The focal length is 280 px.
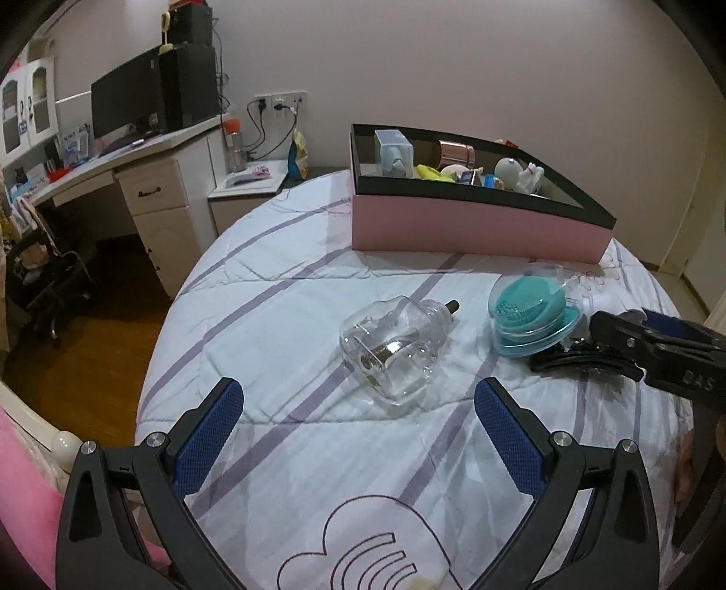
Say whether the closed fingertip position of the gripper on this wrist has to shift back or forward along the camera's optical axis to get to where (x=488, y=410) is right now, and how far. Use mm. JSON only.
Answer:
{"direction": "back", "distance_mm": 37}

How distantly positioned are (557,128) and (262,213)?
1648 millimetres

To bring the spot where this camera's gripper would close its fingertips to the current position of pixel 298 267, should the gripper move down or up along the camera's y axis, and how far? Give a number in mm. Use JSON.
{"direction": "up", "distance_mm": 56}

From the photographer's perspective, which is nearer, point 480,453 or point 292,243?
point 480,453

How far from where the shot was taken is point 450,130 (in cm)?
110.9

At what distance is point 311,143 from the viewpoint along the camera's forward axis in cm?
116.2

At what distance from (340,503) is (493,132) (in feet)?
4.987

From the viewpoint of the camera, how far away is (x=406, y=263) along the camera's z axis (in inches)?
7.84

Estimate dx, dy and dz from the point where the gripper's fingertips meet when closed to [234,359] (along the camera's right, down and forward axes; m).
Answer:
(-0.063, -0.003, 0.003)

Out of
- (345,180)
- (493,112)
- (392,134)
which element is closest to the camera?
(392,134)

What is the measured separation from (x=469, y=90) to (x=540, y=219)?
1.241 metres

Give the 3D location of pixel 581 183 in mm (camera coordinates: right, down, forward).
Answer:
(1402, -724, 1212)

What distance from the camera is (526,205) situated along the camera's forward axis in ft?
0.603

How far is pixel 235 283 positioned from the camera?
174 millimetres

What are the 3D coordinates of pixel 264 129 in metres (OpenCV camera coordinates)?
(-0.431, -0.794, 1.086)

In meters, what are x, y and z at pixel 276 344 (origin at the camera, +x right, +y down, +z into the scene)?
(-0.042, 0.024, 0.142)

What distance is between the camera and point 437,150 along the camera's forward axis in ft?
1.162

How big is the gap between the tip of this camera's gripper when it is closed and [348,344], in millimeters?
14

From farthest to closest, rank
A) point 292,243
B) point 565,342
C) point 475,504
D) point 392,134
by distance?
point 392,134 > point 292,243 > point 565,342 > point 475,504

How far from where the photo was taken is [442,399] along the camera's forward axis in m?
0.123

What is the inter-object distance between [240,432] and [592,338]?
203 mm

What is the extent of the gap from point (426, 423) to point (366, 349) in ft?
0.148

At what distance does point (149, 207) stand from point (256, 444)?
1.067m

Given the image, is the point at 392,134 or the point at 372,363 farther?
the point at 392,134

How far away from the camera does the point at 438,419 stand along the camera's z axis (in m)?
0.115

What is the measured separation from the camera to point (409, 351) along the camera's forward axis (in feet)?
0.453

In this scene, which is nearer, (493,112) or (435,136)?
(435,136)
